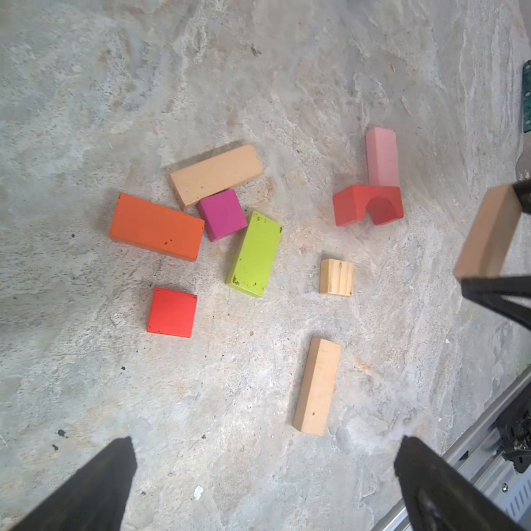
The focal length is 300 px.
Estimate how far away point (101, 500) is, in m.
0.073
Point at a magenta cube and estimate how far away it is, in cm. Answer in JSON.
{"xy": [222, 213], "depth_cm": 23.2}
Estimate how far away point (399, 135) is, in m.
0.341
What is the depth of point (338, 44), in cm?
31.3
